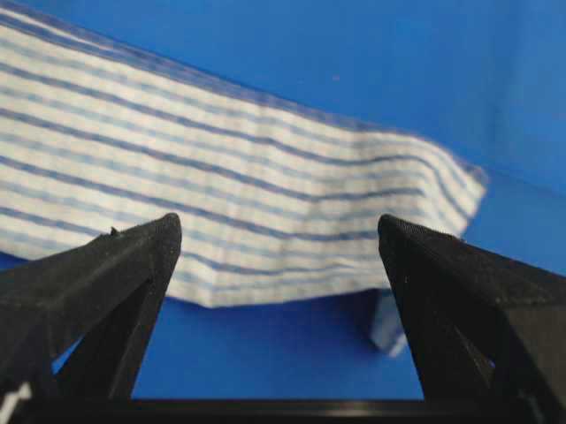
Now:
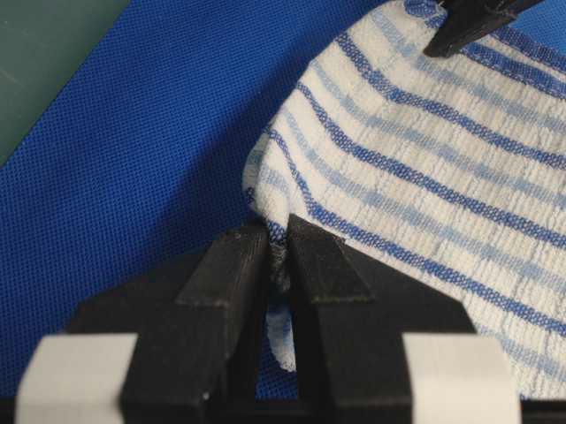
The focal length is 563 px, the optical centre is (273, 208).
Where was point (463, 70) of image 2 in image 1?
out of view
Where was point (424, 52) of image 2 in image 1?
out of view
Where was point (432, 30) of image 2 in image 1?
out of view
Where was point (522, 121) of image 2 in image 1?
out of view
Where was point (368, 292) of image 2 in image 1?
on the gripper
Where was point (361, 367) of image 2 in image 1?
on the gripper
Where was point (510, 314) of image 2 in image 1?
out of view
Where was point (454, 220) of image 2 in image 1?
out of view
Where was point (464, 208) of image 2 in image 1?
out of view
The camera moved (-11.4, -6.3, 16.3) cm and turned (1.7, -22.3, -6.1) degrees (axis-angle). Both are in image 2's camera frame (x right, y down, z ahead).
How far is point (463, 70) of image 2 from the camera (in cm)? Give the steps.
Same point in image 1: out of view, so can't triangulate
Depth by eye ≈ 20.1 cm
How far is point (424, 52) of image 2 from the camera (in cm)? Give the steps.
Same point in image 1: out of view, so can't triangulate
Depth by eye ≈ 20.1 cm
